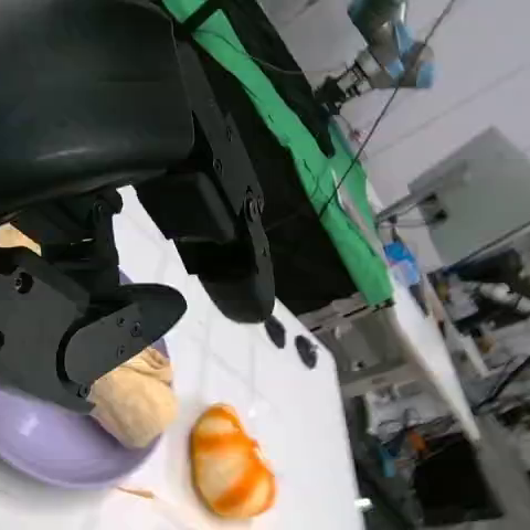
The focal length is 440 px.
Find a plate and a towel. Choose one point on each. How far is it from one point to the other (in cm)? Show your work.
Plate: pixel (45, 448), depth ≈ 28.7 cm
Towel: pixel (133, 399), depth ≈ 30.3 cm
Difference across the image ≈ 6.3 cm
Depth difference = 30.3 - 28.7 = 1.6 cm
Total distance = √(difference across the image² + depth difference²) = √(6.3² + 1.6²) = 6.5 cm
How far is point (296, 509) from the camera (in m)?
0.469
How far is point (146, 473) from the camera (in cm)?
34.6
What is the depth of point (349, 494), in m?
0.572
